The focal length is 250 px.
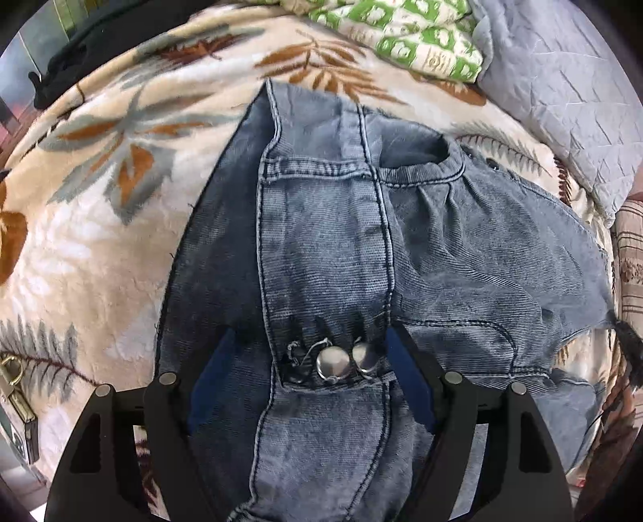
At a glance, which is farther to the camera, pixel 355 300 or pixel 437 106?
pixel 437 106

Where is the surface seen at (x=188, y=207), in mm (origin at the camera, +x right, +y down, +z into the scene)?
(-69, -31, 127)

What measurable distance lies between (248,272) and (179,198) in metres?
0.064

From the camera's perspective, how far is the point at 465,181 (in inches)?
5.55

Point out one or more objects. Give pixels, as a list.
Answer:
- green-and-white patterned cloth (409, 31)
- grey quilted pillow (563, 100)
- cream leaf-patterned blanket (80, 249)

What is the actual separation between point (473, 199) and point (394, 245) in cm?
8.0

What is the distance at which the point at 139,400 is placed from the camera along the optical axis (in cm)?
6.1

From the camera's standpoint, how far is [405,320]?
0.364 ft

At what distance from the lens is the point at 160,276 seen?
4.51 inches

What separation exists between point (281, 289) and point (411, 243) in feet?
0.236

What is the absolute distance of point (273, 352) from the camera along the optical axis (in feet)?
0.344

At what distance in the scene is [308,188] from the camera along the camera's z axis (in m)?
0.124

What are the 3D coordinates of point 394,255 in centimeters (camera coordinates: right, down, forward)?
(4.1, -0.4, 11.6)

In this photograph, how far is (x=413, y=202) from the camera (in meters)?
0.132

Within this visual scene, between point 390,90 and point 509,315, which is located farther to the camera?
point 390,90

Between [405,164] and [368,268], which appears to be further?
[405,164]

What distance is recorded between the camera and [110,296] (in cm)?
10.6

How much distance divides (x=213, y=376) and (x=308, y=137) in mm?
132
